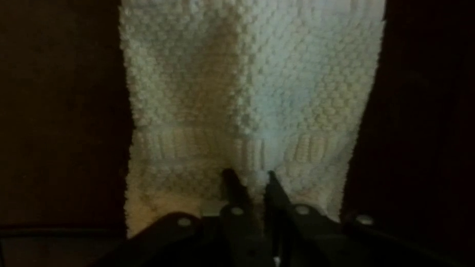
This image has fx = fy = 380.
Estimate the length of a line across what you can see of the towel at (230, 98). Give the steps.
True size ≈ 10.4 cm
Edges: (130, 101), (369, 94)
Size in pixels = √((369 − 130)² + (101 − 94)²) = 239 px
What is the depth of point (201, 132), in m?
0.164
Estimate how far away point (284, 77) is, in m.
0.153
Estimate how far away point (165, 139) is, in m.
0.166
